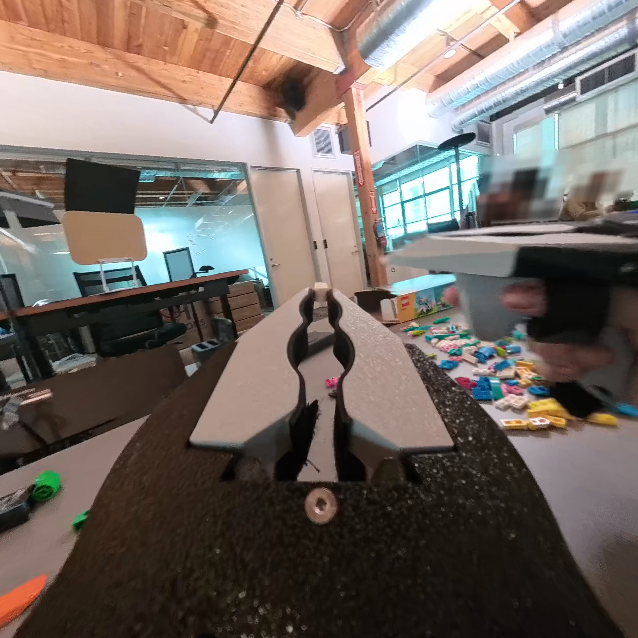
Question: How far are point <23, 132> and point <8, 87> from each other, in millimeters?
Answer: About 375 mm

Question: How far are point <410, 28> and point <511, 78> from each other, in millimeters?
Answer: About 2951 mm

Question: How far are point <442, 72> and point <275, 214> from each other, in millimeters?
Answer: About 3628 mm

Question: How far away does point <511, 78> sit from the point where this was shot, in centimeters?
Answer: About 404.0 cm

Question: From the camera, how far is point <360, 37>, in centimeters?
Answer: About 247.3 cm

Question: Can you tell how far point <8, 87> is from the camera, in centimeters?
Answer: About 251.4 cm

